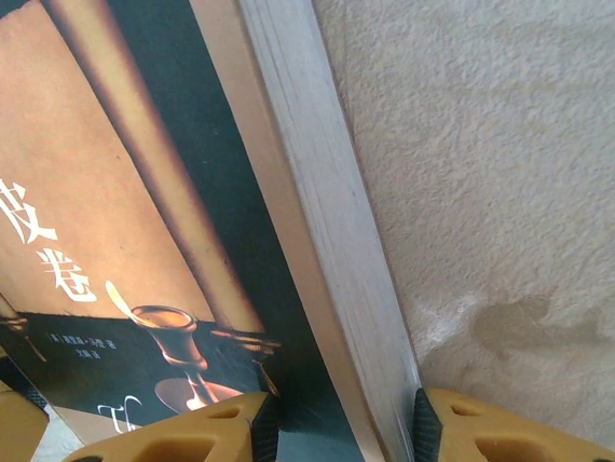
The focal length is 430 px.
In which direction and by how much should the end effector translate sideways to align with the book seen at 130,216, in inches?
left 1.5
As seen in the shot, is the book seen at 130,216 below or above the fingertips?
above
